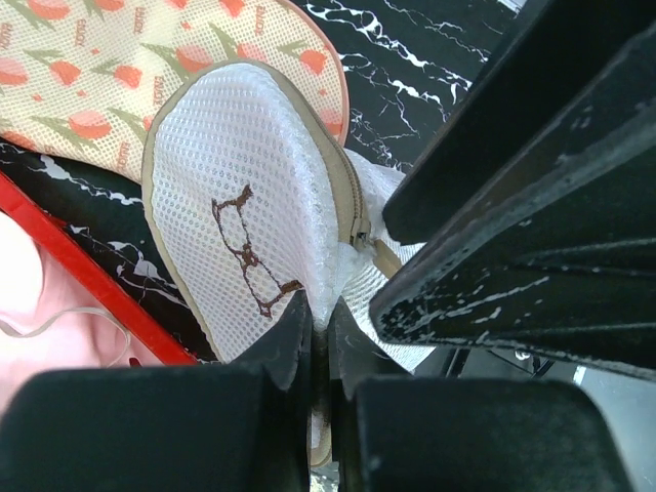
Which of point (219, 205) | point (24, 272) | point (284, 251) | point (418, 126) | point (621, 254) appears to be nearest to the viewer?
point (621, 254)

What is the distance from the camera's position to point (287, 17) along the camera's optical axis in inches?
13.07

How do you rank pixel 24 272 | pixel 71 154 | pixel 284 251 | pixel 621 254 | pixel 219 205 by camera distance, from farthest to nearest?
pixel 71 154 → pixel 24 272 → pixel 219 205 → pixel 284 251 → pixel 621 254

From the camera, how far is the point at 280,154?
0.123 metres

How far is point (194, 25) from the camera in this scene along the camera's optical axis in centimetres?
31.9

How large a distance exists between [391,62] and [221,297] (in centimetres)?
31.9

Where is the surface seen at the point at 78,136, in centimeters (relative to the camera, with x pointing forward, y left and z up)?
(29.9, 19.0, 8.5)

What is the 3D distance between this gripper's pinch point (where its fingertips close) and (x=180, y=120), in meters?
0.100

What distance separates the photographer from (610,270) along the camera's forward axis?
72 millimetres

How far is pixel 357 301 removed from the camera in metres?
0.127

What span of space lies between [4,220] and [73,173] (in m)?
0.092

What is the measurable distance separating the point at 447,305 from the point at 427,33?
16.23 inches

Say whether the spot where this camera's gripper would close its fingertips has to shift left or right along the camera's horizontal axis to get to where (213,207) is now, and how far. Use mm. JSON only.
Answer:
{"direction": "left", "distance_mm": 46}

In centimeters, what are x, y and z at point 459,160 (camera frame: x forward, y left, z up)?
(10.2, -3.3, 2.3)

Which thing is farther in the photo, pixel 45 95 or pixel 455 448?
pixel 45 95

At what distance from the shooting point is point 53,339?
0.820ft

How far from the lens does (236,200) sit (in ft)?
0.501

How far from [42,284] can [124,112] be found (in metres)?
0.142

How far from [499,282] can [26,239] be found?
0.282 meters

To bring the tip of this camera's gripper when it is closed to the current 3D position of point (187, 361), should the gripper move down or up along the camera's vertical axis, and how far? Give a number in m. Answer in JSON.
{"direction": "down", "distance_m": 0.053}

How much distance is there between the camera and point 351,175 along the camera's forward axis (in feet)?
0.396

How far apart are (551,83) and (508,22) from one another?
0.435 metres

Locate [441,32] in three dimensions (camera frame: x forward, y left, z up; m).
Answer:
(0.414, -0.117, 0.227)

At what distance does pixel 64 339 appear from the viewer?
254 mm

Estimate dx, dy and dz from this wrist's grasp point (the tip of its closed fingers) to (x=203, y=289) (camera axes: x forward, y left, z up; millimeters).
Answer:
(50, 61, -1)

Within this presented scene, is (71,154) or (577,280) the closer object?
(577,280)

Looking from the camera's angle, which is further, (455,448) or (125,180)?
(125,180)
